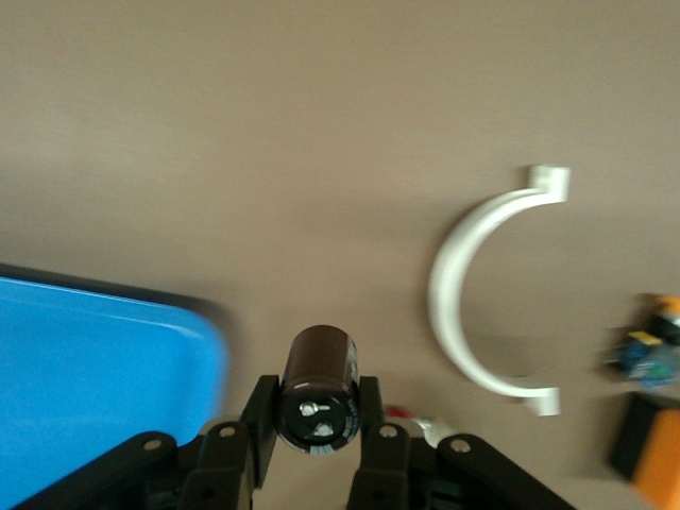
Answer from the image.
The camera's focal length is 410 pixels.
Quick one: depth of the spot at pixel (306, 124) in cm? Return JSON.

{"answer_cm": 28.8}

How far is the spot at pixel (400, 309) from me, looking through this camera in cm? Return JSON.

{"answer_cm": 32.2}

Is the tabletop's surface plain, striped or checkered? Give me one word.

Plain

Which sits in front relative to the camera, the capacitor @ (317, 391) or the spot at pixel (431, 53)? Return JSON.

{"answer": "capacitor @ (317, 391)"}

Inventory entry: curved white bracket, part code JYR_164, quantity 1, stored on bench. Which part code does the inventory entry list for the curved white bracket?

The part code listed for the curved white bracket is JYR_164.

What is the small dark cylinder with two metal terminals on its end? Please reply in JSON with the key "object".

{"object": "capacitor"}

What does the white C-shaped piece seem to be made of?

It seems to be made of plastic.

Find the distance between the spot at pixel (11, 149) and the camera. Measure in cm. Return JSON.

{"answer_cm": 26.5}

